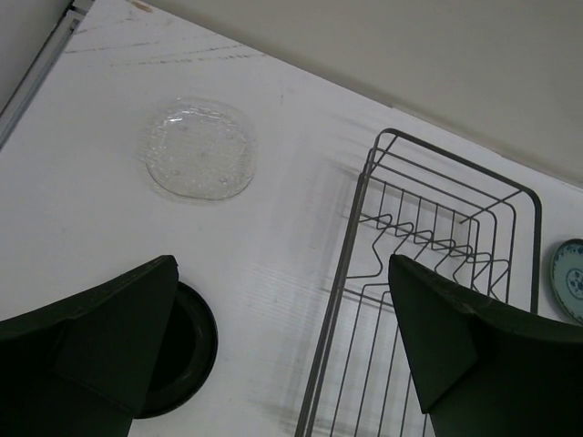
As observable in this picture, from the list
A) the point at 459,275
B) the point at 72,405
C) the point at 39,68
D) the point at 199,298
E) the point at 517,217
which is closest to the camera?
the point at 72,405

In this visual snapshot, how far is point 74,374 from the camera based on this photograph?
80 mm

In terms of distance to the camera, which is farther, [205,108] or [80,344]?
[205,108]

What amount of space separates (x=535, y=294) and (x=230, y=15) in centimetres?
54.7

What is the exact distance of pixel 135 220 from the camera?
43.7 centimetres

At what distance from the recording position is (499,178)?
457 millimetres

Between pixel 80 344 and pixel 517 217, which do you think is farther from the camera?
pixel 517 217

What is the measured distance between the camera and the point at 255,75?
537mm

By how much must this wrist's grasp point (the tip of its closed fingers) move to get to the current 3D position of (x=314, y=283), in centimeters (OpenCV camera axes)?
(3.3, 6.4, 32.7)

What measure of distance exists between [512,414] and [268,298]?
1.310 feet

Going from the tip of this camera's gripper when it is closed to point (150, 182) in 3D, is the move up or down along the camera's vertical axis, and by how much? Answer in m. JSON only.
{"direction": "up", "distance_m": 0.069}

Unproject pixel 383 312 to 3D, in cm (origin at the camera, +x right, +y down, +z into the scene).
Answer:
(12.3, 12.3, 49.2)

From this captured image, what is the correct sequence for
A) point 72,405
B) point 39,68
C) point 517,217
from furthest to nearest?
point 517,217 → point 39,68 → point 72,405

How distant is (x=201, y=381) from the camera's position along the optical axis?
1.302 ft

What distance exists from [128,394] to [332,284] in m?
0.388

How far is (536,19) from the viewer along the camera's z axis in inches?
16.43

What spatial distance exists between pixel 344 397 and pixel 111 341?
416 millimetres

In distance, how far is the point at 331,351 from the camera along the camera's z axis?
460mm

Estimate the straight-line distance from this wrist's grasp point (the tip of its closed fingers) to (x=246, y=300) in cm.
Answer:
31.3

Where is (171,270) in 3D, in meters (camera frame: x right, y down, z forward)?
(-0.049, 0.019, 0.143)

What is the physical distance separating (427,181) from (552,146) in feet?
0.763

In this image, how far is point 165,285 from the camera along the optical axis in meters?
0.135

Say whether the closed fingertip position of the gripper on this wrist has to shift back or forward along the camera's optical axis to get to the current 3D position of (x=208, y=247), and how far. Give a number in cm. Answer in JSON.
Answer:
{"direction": "forward", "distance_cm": 30.2}

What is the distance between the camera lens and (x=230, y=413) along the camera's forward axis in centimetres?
41.0

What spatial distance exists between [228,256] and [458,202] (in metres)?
0.379

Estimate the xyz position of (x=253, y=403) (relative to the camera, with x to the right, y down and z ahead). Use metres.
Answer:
(-0.048, 0.213, 0.419)

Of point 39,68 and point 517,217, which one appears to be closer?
point 39,68
